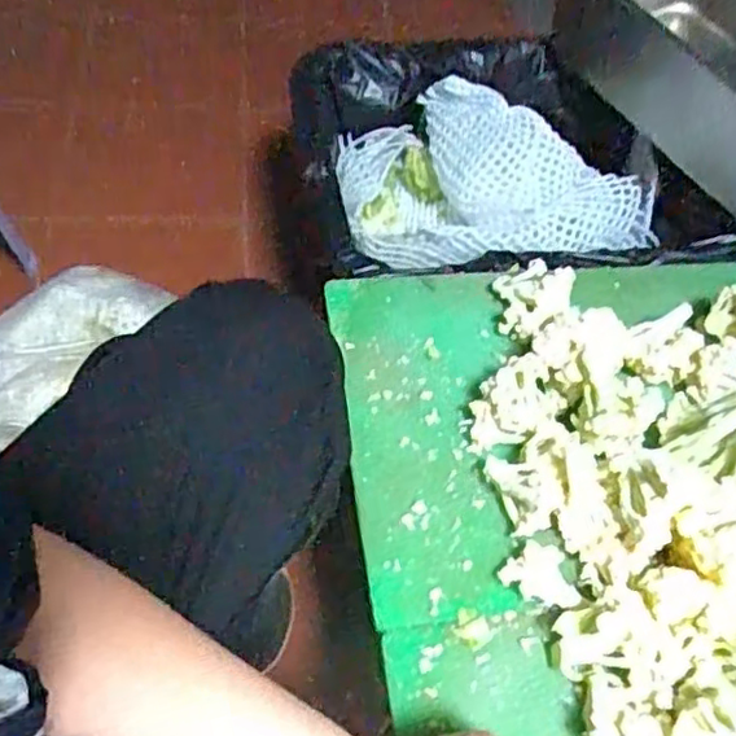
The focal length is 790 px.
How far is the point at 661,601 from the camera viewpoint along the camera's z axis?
1.856 ft

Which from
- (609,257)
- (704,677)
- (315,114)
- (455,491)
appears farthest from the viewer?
(315,114)

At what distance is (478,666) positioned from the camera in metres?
0.57

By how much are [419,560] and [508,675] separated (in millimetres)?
109

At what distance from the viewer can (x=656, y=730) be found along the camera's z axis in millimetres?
519

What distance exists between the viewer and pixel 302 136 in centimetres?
117.0

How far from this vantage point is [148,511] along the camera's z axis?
0.48m

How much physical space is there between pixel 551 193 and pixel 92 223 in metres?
0.68

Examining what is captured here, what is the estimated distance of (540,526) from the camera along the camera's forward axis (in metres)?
0.62

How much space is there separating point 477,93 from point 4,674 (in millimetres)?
918

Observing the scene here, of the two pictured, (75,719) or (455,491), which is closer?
(75,719)

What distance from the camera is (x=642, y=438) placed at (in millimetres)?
655

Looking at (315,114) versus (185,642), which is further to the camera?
(315,114)

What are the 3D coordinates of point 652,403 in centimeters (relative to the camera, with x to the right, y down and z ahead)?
(23.3, 2.9, 64.0)

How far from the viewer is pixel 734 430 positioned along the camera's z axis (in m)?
0.62

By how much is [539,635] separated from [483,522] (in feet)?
0.33

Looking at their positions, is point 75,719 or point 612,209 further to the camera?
point 612,209

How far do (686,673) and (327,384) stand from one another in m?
0.33

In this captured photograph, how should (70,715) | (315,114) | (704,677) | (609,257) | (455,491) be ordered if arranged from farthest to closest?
(315,114) > (609,257) > (455,491) > (704,677) > (70,715)

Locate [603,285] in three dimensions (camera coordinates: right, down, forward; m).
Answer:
(0.254, -0.089, 0.847)

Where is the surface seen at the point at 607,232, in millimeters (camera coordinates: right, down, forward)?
(282, -160, 930)

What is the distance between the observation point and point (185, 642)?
42.2cm

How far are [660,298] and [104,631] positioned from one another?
2.165ft
